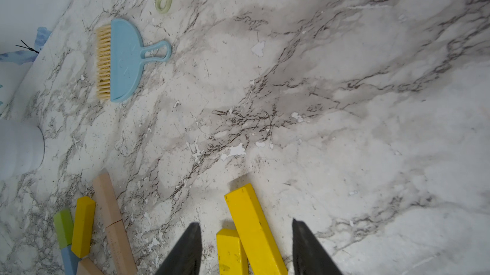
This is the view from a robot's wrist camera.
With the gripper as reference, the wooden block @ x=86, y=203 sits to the left.
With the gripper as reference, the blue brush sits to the left.
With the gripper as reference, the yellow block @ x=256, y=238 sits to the right.
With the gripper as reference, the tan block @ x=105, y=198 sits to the left.
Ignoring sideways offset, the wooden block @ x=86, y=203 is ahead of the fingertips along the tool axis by 17.4cm.
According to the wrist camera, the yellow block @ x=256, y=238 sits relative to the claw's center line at 9.9cm down.
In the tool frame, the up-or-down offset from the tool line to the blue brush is 3.3cm up.
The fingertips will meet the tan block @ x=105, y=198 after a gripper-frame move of 21.3cm left, 14.7cm down and 16.1cm forward.
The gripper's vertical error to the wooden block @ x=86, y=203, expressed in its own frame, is 17.4cm down.
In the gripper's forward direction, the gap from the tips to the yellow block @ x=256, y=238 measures 6.7cm.
